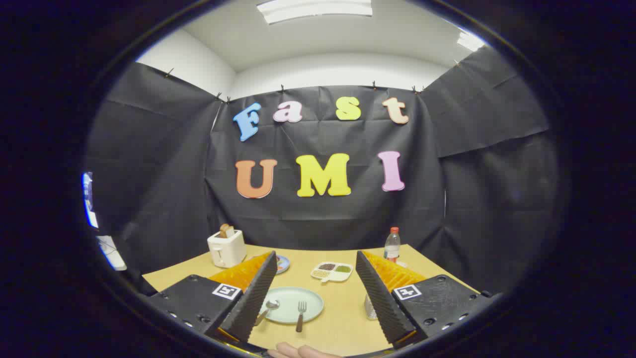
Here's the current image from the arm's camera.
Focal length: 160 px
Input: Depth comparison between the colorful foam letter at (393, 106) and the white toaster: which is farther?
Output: the colorful foam letter
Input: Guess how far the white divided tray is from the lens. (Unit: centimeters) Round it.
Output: 56 cm
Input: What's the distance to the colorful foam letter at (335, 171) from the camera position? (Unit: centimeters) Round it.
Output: 109 cm
